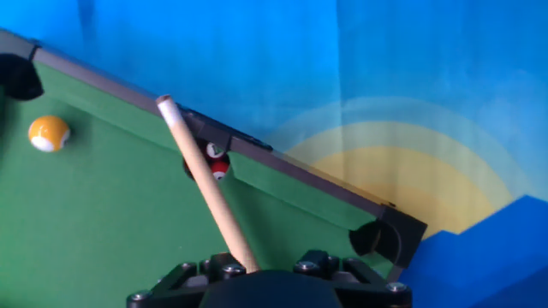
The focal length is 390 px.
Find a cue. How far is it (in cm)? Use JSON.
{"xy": [200, 170], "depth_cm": 27.4}
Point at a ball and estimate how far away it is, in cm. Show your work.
Location: (48, 131)
Opposite edges: (49, 115), (49, 151)
Apparent size = 151 - 115 = 36 px
Real size ~ 2.5 cm
Depth = focal length * real size / apparent size = 390 * 2.5 / 36 = 27.1 cm
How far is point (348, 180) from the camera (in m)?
0.364
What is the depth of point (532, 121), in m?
0.372
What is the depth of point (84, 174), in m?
0.290
